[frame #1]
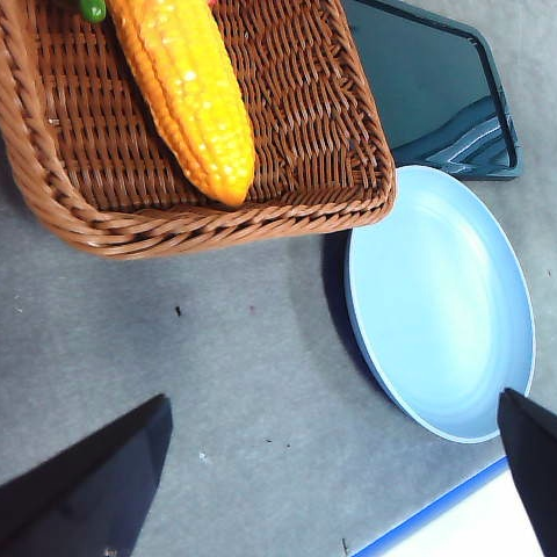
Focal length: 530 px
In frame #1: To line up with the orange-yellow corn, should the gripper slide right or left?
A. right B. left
B
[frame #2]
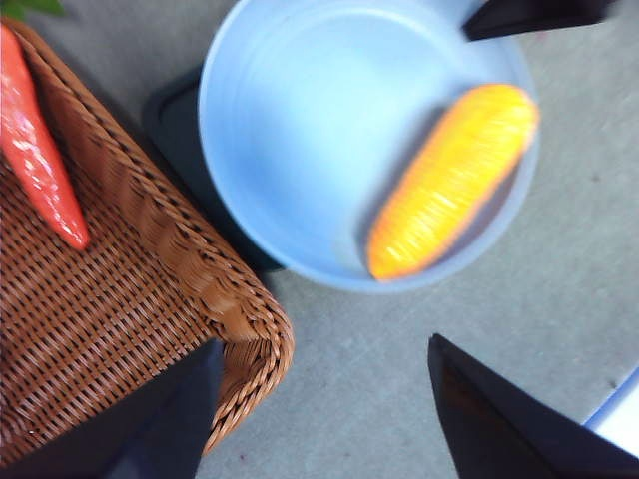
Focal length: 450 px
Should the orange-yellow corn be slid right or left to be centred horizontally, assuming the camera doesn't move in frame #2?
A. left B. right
A
